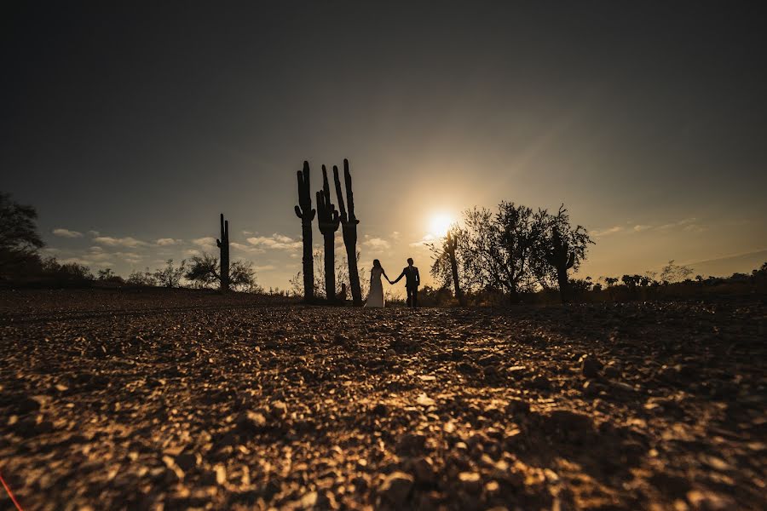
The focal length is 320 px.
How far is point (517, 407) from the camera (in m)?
2.633
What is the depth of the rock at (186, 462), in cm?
211.5
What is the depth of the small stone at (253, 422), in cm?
254.9
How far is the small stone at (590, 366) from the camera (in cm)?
321.5
